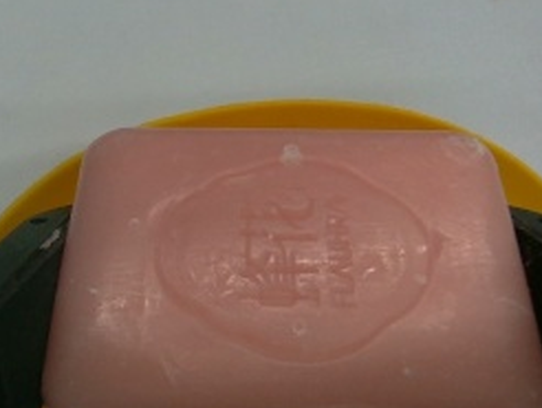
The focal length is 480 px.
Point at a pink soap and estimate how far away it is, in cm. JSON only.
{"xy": [289, 281], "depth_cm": 7.2}
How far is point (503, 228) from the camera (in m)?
0.078
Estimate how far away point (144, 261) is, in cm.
7.4
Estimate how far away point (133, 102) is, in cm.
16.9
